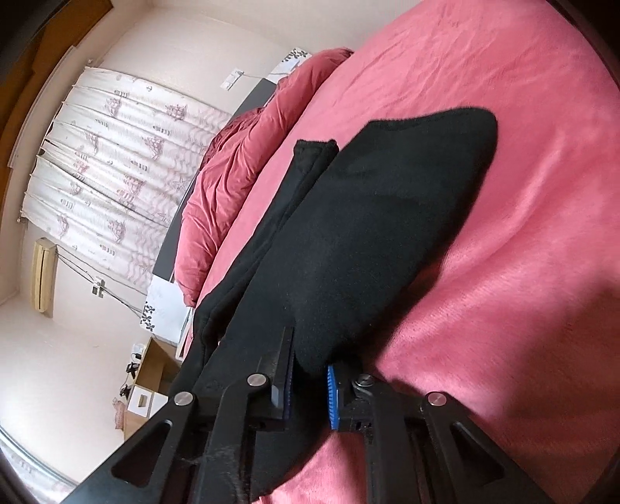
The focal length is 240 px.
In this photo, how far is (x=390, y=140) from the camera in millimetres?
143

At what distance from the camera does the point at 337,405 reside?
6.7 centimetres

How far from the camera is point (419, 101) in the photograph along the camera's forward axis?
0.15 metres

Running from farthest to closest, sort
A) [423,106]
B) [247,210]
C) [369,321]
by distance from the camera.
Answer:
1. [247,210]
2. [423,106]
3. [369,321]

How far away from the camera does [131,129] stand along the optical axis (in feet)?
4.11

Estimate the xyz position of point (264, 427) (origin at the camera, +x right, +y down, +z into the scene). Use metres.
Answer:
(-0.014, 0.050, 0.064)

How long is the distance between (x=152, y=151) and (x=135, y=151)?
16.3 centimetres

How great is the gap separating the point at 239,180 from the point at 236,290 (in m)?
0.89

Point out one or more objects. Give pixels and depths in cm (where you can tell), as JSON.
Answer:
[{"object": "pants", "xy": [371, 240], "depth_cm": 11.5}, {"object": "curtain", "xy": [108, 163]}, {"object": "blanket", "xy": [523, 193]}]

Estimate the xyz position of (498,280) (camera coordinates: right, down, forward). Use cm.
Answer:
(6.8, 0.4, 6.5)

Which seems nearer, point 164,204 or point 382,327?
point 382,327

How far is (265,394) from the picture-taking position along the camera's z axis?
7.2cm

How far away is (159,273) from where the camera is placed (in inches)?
65.37

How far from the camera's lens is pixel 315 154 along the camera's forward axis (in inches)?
9.17

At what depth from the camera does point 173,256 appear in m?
1.66

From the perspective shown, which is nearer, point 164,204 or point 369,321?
point 369,321

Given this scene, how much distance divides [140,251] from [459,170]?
2095 mm

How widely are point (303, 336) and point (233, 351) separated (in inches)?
4.39
